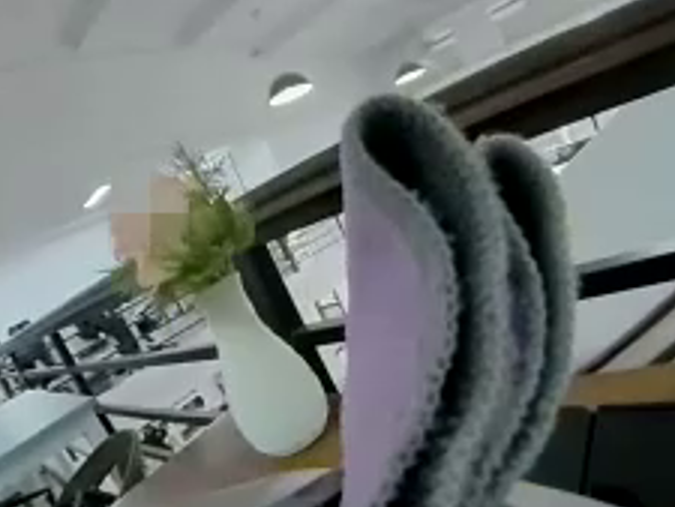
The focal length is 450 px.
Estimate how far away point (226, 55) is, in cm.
565.3
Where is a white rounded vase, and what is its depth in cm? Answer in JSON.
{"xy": [274, 403], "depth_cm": 46.8}
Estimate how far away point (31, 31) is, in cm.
374.4
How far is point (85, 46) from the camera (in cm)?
450.5
